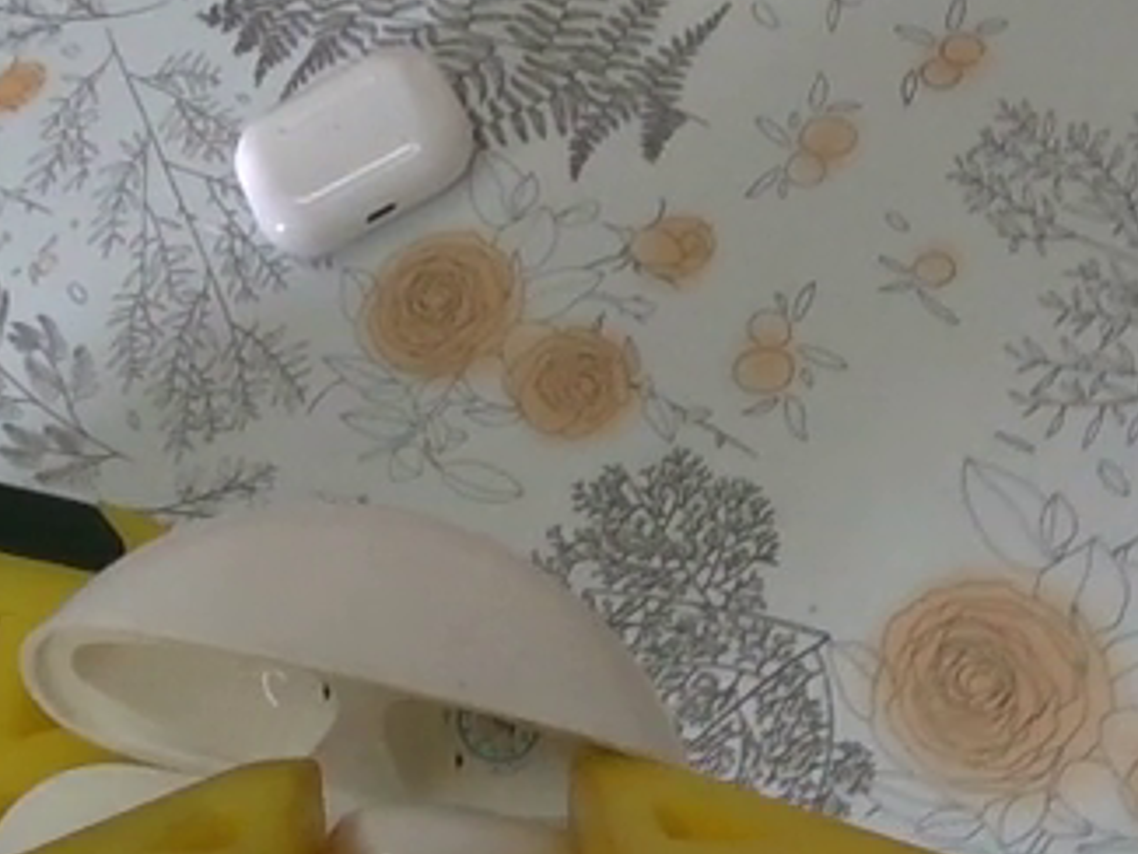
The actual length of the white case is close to 5.9 centimetres.
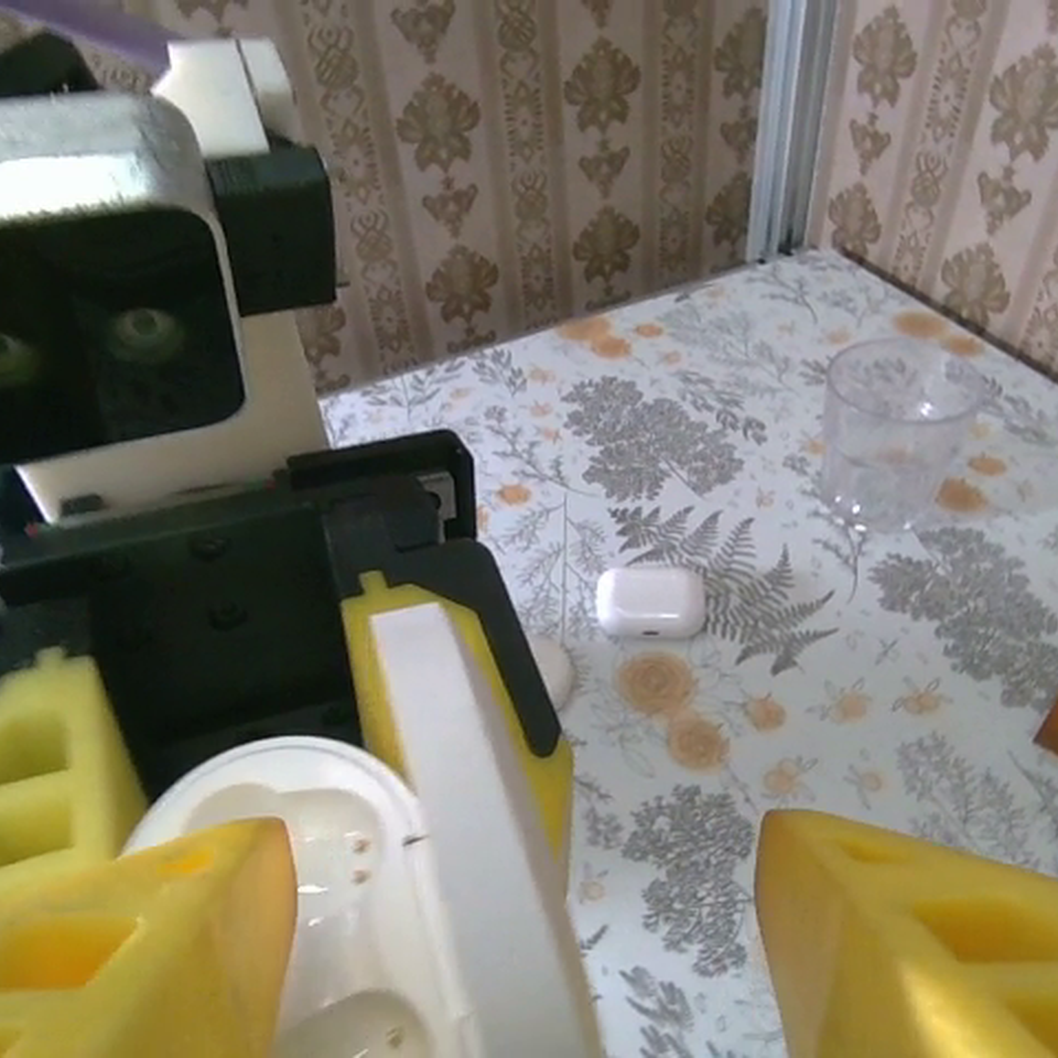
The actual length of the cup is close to 11.4 centimetres.
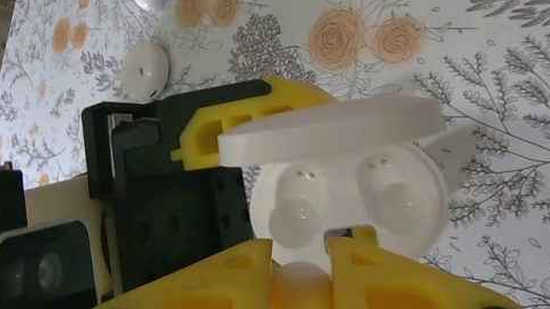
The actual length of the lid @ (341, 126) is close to 5.5 centimetres.
